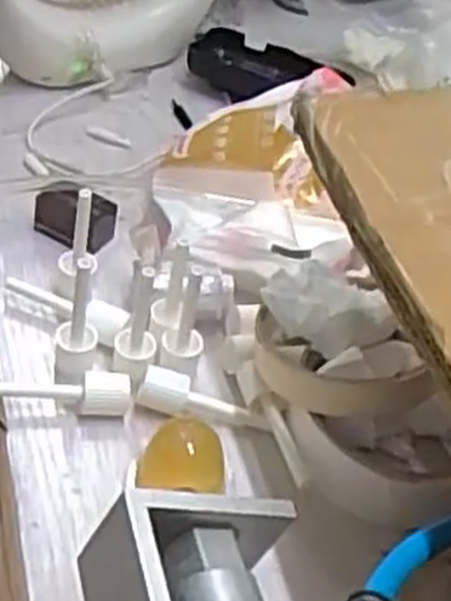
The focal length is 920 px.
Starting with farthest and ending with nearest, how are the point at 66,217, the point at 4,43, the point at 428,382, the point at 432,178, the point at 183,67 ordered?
1. the point at 183,67
2. the point at 4,43
3. the point at 66,217
4. the point at 428,382
5. the point at 432,178

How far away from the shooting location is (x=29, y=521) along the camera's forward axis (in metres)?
0.37

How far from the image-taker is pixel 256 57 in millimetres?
643

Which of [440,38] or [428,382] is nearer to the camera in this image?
[428,382]

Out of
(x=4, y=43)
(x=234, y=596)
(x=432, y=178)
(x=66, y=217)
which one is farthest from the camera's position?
(x=4, y=43)

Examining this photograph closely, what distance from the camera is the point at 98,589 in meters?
0.28

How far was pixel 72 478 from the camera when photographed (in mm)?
389

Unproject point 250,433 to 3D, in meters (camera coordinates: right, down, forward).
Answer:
(0.011, 0.058, 0.424)

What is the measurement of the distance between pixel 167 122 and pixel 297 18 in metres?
0.21

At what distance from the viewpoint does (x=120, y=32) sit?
0.62 meters

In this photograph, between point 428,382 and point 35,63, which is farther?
point 35,63

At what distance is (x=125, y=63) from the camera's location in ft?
2.07

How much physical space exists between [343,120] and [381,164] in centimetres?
3.0

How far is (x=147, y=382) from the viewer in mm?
414

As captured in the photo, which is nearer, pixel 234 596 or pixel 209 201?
pixel 234 596

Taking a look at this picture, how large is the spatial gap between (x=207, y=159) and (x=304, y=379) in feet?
0.54

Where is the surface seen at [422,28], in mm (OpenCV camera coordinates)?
(139, -192, 647)

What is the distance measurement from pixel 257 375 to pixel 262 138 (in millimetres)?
144

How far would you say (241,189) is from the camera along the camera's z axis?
0.51m

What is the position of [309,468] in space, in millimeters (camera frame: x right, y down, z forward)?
(35, 69, 400)

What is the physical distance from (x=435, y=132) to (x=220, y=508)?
17.1 cm

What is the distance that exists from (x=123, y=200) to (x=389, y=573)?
28.5 cm

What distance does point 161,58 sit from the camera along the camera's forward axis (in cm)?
64.0
